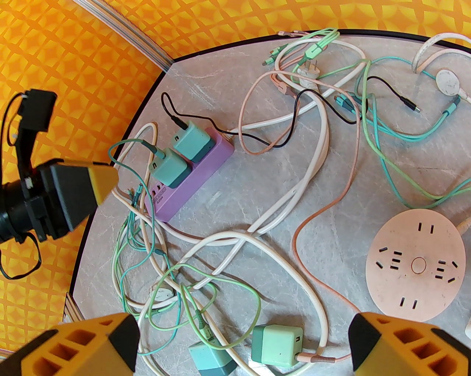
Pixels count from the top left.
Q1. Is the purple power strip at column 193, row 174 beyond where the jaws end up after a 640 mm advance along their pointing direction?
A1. No.

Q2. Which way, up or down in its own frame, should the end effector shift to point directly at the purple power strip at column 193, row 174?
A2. You'd move down.

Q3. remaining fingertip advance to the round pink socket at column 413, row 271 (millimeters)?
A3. About 56 mm, forward only.

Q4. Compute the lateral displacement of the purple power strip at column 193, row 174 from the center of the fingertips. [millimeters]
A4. Looks like 64 mm to the left.

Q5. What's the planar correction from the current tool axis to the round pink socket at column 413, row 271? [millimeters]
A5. You'd move 144 mm to the right and 40 mm down.

